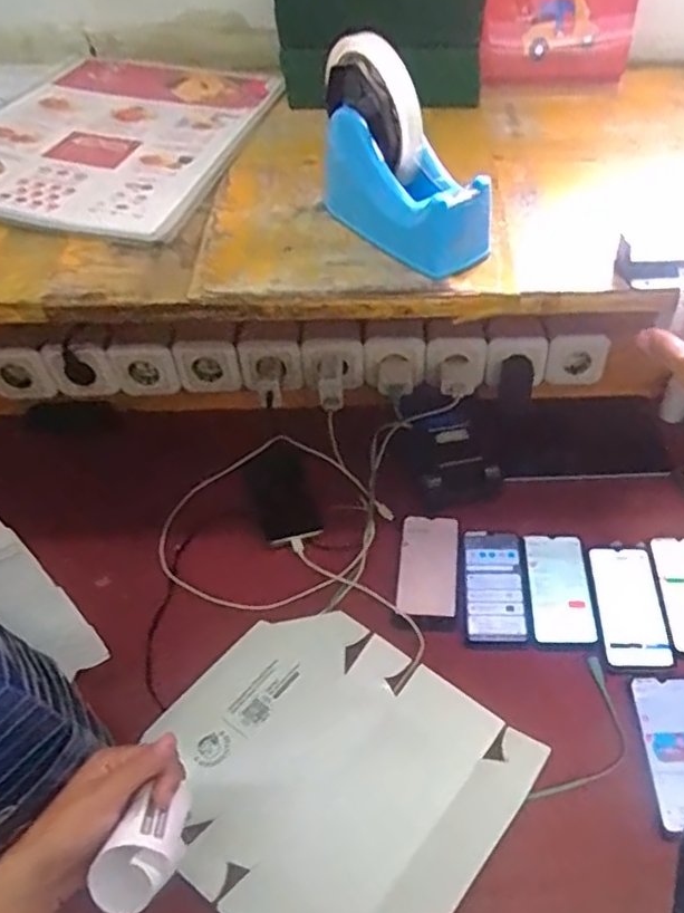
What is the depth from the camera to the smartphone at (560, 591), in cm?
82.8
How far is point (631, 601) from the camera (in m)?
0.809
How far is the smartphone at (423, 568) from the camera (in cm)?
84.6
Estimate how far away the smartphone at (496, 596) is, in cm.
82.9
